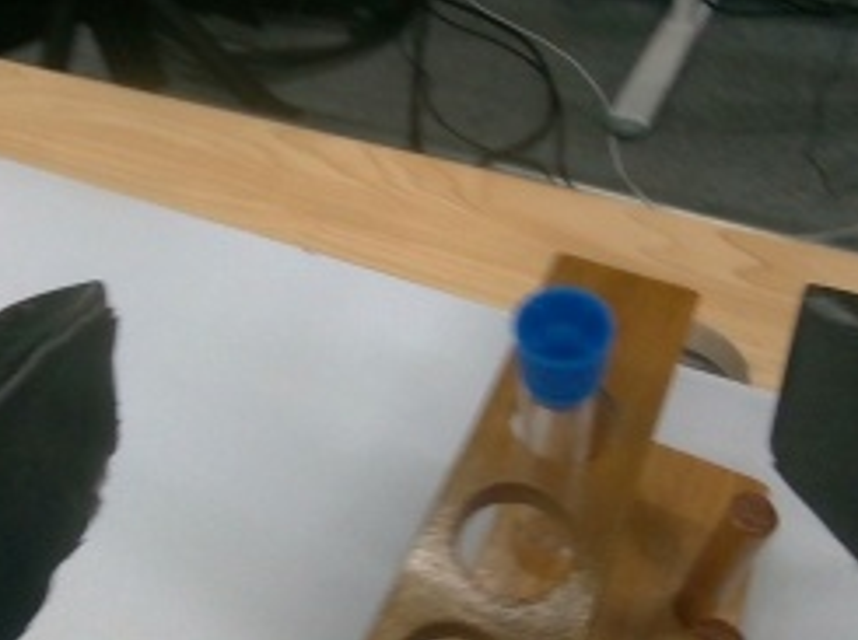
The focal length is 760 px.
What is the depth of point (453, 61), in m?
1.56
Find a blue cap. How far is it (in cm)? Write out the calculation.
Pixel: (565, 323)
Edges: (565, 288), (565, 407)
Span in pixels = 407 - 288 = 119 px
Actual span ≈ 2.0 cm
Depth = focal length * actual span / span in pixels = 760 * 2.0 / 119 = 12.8 cm
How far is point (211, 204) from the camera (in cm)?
38.5
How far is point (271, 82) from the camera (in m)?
1.57
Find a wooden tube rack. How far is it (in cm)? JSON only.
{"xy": [576, 631], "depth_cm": 13.3}
